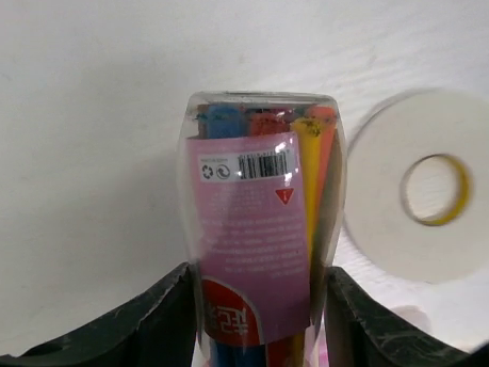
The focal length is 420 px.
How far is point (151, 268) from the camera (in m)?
0.242
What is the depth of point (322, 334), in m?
0.255
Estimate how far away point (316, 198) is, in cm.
12.4
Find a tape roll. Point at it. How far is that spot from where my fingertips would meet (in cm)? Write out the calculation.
Where the fingertips would meet: at (262, 275), depth ~ 14.9 cm
Tape roll: at (450, 127), depth ~ 23.6 cm
Forward = object depth - fingertip depth = 23.6 - 14.9 = 8.7 cm
Right of the fingertips ~ 10.3 cm
Down from the fingertips ~ -7.4 cm
Distance = sqrt(forward**2 + right**2 + down**2) = sqrt(8.7**2 + 10.3**2 + (-7.4)**2) = 15.4 cm
